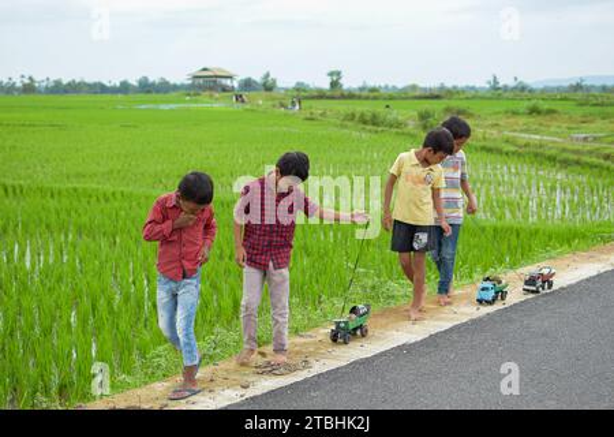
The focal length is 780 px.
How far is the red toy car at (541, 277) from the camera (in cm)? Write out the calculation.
Edge pixels: (523, 279), (554, 279)
Actual span ≈ 22.4 cm
Apparent span = 554 - 523 = 31 px
Depth = focal length × actual span / apparent span = 780 × 22.4 / 31 = 563.6 cm
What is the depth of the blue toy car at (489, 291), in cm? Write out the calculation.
Edge pixels: (476, 291), (507, 290)
Actual span ≈ 21.4 cm
Apparent span = √((507 - 476)² + (291 - 290)²) = 31 px
Depth = focal length × actual span / apparent span = 780 × 21.4 / 31 = 538.5 cm
